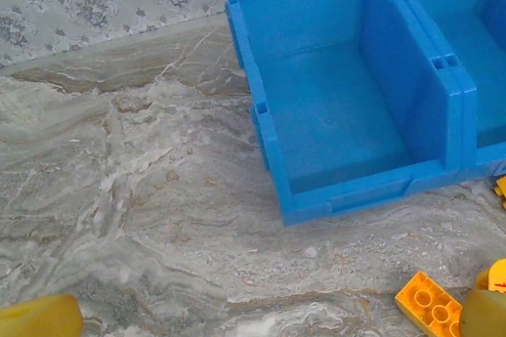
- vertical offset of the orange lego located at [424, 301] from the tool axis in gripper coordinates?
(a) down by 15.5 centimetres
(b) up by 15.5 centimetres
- a
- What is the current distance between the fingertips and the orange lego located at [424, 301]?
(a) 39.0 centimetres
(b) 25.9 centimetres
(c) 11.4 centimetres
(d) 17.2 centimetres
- b
